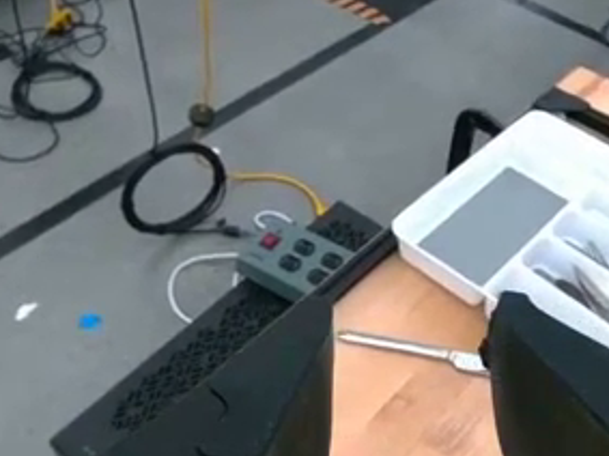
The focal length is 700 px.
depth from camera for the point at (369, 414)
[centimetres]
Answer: In camera coordinates, the point at (369, 414) has a depth of 65.1 centimetres.
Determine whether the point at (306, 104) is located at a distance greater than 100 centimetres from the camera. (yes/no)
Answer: Yes
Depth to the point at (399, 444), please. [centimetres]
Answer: From the lens, the point at (399, 444) is about 63.0 centimetres away.
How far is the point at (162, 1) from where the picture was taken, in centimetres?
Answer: From where the picture was taken, the point at (162, 1) is about 287.9 centimetres away.
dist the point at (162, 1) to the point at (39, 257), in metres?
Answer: The direct distance between the point at (162, 1) and the point at (39, 257) works out to 1.381 metres.
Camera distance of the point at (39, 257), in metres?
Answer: Seen from the camera, the point at (39, 257) lies at a depth of 1.947 metres.
